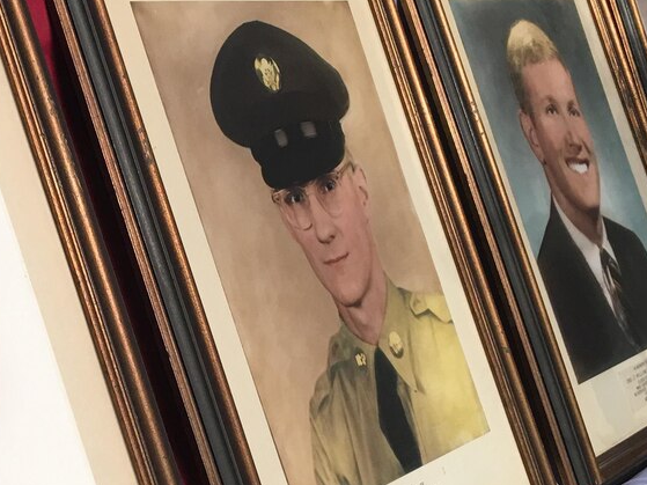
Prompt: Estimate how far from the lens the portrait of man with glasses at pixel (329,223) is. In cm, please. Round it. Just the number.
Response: 121

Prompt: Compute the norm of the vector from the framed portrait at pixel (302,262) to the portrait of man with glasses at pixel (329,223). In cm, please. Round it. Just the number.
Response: 5

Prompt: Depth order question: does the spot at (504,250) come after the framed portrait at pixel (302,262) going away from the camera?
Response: Yes

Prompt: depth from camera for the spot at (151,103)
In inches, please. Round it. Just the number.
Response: 44

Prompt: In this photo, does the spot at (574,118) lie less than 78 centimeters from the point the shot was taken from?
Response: No

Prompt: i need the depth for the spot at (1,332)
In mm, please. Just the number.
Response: 978

